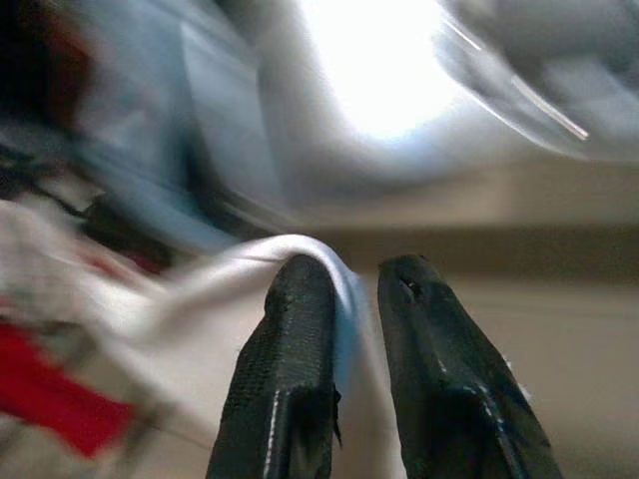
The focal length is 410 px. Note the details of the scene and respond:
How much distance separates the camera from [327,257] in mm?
87

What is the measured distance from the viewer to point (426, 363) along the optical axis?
6.5 cm

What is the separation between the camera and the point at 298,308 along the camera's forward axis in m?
0.074

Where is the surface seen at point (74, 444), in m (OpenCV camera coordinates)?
(-0.561, 0.468, 0.927)

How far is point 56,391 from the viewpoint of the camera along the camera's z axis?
91.8cm

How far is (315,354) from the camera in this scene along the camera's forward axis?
6.6 centimetres

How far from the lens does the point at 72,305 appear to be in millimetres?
960

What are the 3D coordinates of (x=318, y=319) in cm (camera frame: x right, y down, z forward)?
(-0.1, 1.4, 6.9)

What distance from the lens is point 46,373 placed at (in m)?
0.914

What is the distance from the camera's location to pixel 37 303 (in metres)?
0.944

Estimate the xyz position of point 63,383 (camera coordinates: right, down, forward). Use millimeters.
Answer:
(-584, 329, 924)

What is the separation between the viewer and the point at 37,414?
917 millimetres
